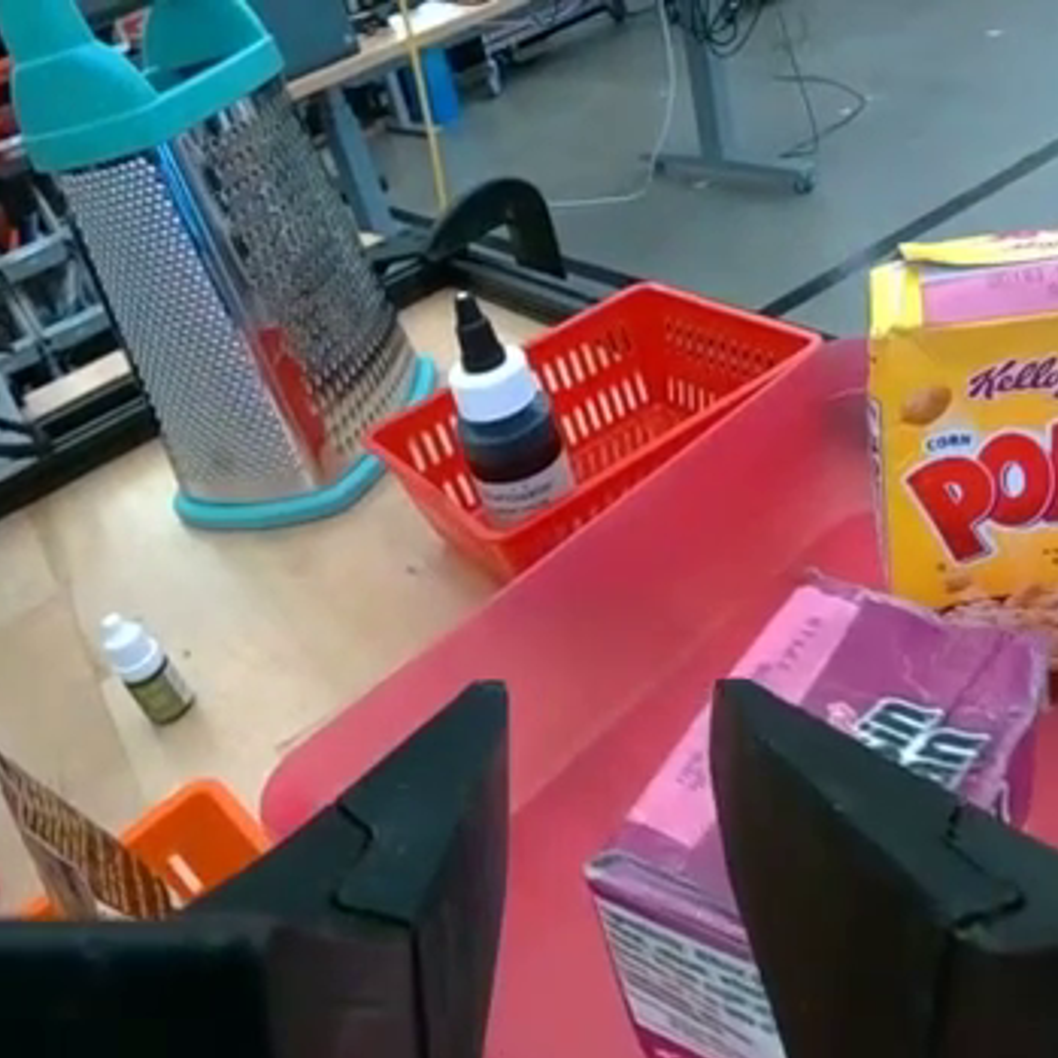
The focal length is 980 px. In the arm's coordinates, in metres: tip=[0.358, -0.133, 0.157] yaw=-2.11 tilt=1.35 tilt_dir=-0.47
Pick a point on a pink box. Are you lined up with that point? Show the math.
Pink box: pixel (801, 647)
Going straight down, the gripper lands at: (675, 927)
Offset right in the image ≈ 0.027 m
Offset up in the image ≈ 0.042 m
Image right, in the arm's axes = (cos(yaw), sin(yaw)) = (cos(-2.11), sin(-2.11)) = (-0.513, -0.858)
Image up, in the arm's axes = (-sin(yaw), cos(yaw)) = (0.858, -0.513)
Move = offset right * image right + offset up * image up = 0.027 * (-0.513, -0.858) + 0.042 * (0.858, -0.513) = (0.022, -0.045) m
Goal = tip + move = (0.358, -0.133) + (0.022, -0.045) = (0.380, -0.178) m
Length of the move = sqrt(0.022^2 + (-0.045)^2) = 0.050 m
Lined up (within 0.02 m)? 0.050 >= 0.02, so no
